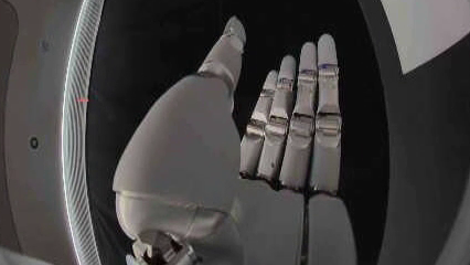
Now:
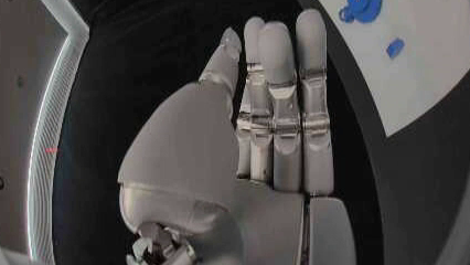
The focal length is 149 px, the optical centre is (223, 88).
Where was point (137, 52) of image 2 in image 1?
out of view
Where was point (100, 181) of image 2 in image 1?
[129, 118]
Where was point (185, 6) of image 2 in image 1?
out of view
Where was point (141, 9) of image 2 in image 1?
out of view
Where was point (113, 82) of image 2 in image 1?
[135, 25]
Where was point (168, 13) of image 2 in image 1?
out of view
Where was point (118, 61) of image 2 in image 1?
[139, 4]
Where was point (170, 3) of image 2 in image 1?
out of view
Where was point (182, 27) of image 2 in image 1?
out of view
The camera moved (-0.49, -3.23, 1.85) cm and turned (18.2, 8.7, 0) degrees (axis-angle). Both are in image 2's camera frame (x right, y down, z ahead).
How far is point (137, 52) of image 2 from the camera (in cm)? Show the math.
In image 1: out of view, so can't triangulate
Estimated depth ≈ 78.8 cm
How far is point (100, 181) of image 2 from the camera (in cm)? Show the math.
In image 1: (129, 118)
Lens distortion: too large to triangulate
Estimated depth ≈ 48.0 cm
